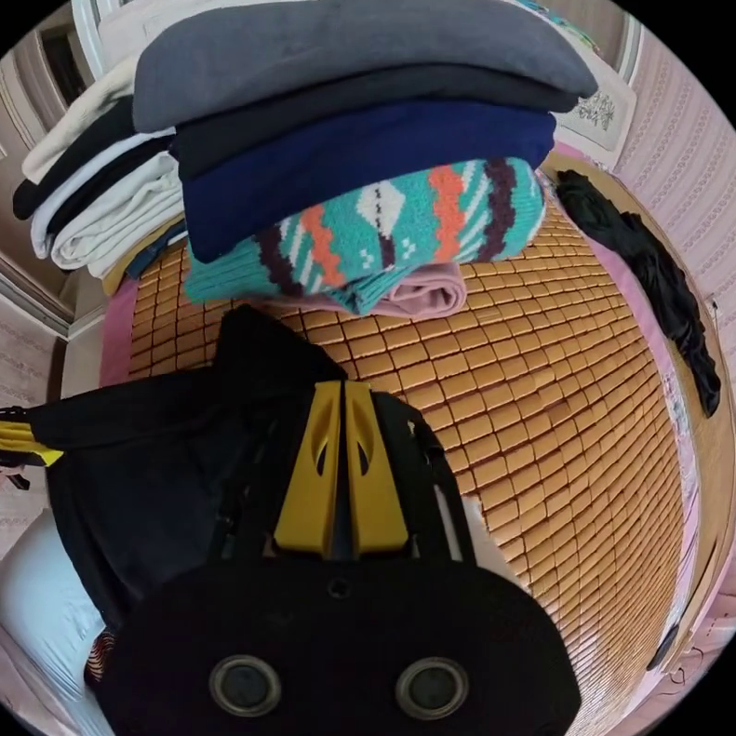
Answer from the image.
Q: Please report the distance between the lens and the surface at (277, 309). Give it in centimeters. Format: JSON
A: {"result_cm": 28}
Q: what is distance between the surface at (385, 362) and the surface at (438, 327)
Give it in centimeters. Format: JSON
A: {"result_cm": 8}
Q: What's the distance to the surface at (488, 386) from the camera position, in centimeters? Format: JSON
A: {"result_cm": 27}
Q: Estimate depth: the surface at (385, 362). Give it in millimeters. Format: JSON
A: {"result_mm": 269}
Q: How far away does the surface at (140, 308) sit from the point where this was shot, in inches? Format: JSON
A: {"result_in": 11}
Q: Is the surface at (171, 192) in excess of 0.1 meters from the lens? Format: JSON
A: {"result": true}
